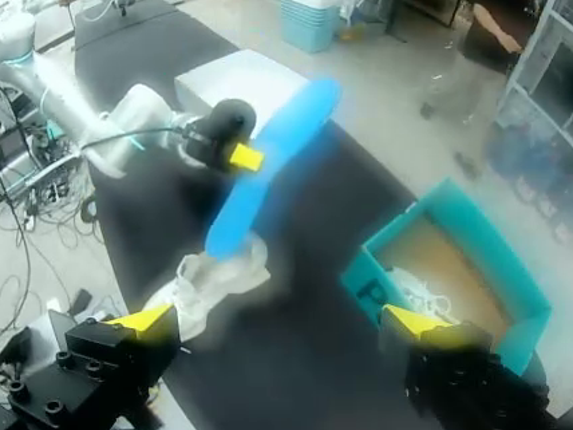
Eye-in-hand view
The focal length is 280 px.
Need depth of point (348, 42) from the camera. Use m.
Answer: 2.70
Need depth of point (417, 79) from the camera. Use m.
Answer: 2.43
Need depth of point (457, 153) from the camera. Use m.
Answer: 1.93
Need depth of point (164, 327) from the camera. Use m.
Answer: 0.10
Need depth of point (101, 101) from the camera. Use m.
Answer: 0.82
Need depth of point (252, 216) from the camera. Use m.
Answer: 0.33
Is the gap between the camera and point (422, 75) smaller than 4 meters? Reply YES or NO.
Answer: YES.
